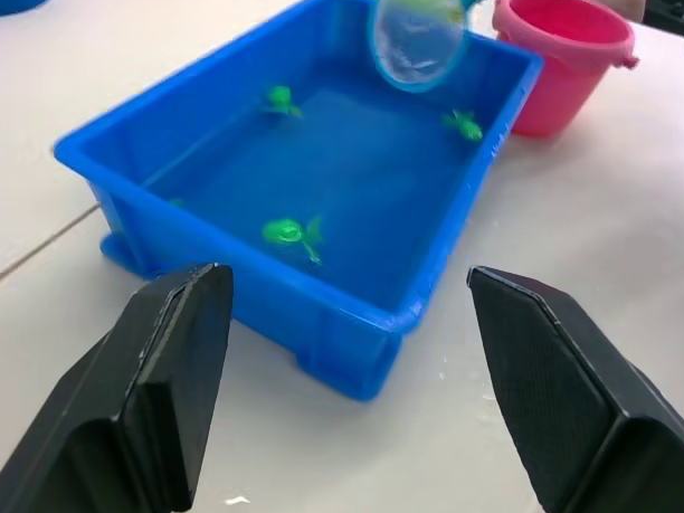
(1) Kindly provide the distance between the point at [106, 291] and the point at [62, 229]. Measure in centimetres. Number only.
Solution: 5.6
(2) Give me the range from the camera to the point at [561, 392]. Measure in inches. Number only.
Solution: 2.5
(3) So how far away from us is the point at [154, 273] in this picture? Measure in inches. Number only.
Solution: 8.8
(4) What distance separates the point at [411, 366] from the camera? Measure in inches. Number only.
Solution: 8.3
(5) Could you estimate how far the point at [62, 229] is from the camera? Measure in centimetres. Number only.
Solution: 24.2
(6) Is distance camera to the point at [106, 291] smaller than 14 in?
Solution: yes
